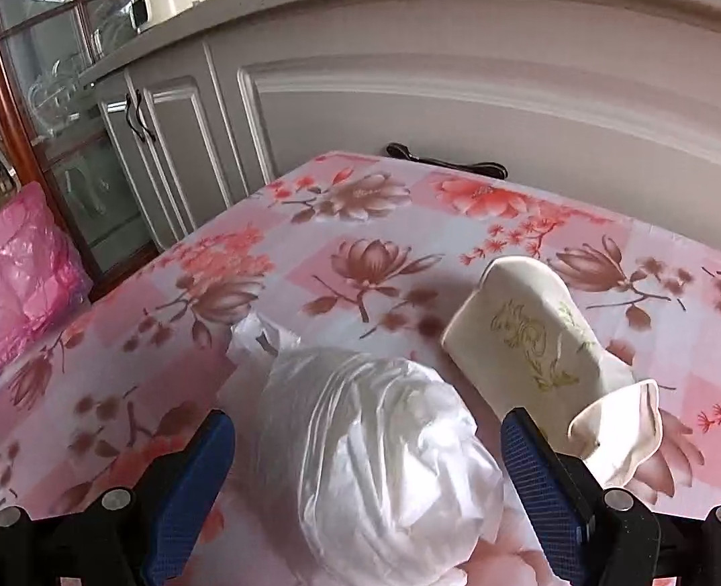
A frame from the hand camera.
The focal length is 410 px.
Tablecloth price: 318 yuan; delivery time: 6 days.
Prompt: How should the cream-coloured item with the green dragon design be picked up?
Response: Gently, without squeezing it hard

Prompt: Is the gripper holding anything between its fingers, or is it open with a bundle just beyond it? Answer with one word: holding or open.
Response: Open

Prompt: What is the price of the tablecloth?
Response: 318 yuan

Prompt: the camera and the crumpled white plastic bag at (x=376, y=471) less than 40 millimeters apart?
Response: no

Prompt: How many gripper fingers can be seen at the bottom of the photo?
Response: Two fingers

